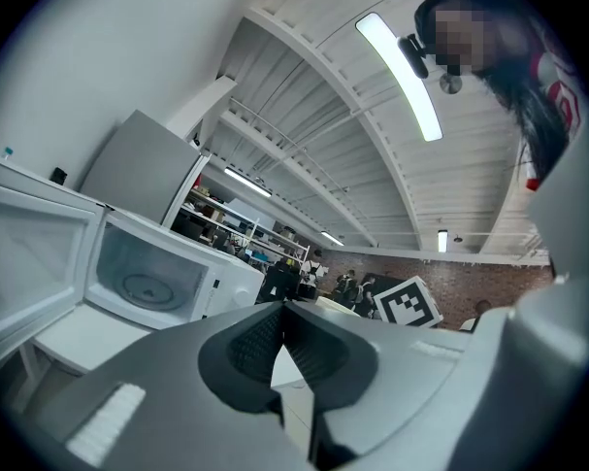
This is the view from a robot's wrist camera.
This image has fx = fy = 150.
Input: Which one is less deep in the scene, pixel 275,148 or pixel 374,237?
Output: pixel 275,148
Input: Which one is less deep in the scene, pixel 303,242 or pixel 272,296?
Output: pixel 272,296
Input: Which one is less deep in the scene, pixel 187,229 or pixel 263,205?
Output: pixel 187,229
Input: Depth reading at pixel 380,184 (metres)?
Output: 2.3 m
